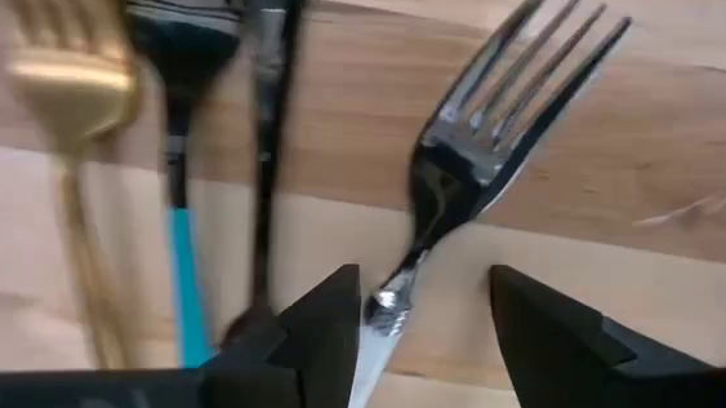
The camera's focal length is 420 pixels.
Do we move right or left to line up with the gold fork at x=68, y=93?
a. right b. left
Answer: b
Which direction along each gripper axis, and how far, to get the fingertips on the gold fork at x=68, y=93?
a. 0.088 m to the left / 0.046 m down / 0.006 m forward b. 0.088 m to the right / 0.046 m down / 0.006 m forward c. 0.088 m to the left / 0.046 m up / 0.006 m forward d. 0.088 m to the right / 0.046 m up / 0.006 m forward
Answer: c
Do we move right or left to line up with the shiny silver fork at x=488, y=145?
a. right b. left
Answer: a
